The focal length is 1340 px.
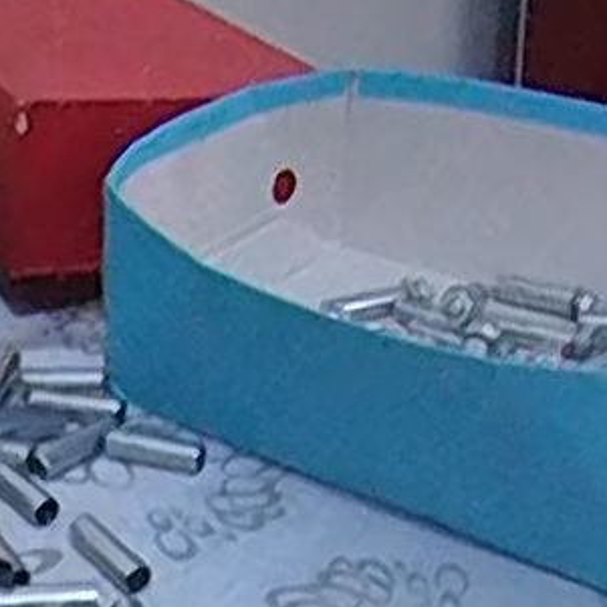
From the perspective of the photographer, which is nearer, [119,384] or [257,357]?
[257,357]

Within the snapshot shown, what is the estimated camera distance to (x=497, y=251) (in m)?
0.64

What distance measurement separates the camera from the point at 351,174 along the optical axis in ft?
2.16

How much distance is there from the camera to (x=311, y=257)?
0.67m

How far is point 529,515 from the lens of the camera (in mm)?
455

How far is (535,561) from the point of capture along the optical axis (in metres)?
0.47

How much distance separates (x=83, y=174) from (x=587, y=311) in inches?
9.22

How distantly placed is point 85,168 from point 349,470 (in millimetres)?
192

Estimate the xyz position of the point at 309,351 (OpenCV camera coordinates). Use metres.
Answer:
(0.002, 0.017, 0.468)

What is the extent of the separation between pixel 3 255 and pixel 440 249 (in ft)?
0.69

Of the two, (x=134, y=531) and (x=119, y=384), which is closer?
(x=134, y=531)

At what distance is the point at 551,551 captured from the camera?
0.46m

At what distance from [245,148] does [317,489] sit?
0.19m

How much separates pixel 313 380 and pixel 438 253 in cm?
19.6

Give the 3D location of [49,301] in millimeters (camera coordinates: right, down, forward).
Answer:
(-121, 0, 646)

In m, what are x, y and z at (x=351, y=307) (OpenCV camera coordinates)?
(0.023, 0.002, 0.624)

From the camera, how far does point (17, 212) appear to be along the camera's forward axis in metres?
0.63

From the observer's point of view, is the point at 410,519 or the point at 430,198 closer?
the point at 410,519

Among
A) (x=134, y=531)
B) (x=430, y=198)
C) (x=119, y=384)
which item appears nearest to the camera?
(x=134, y=531)

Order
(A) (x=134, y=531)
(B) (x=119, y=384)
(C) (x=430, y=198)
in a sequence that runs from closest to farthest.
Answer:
(A) (x=134, y=531)
(B) (x=119, y=384)
(C) (x=430, y=198)

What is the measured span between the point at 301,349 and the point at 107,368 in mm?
134

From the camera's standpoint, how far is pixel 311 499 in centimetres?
50.5

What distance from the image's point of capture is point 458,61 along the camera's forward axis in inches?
91.11
